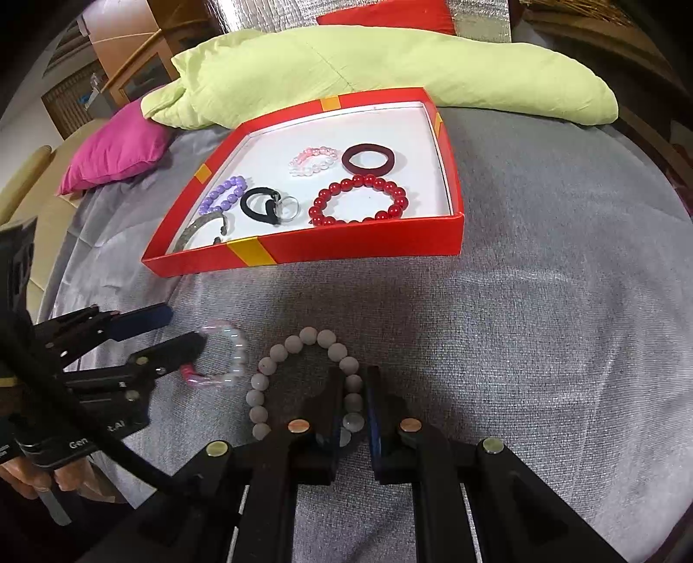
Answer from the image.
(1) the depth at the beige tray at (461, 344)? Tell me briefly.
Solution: I don't see a beige tray.
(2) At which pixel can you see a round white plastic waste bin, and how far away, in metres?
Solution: The camera can't see the round white plastic waste bin from here.
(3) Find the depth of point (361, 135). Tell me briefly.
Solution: Relative to the camera, point (361, 135) sits at a depth of 0.242 metres.
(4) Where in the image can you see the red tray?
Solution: (355, 247)
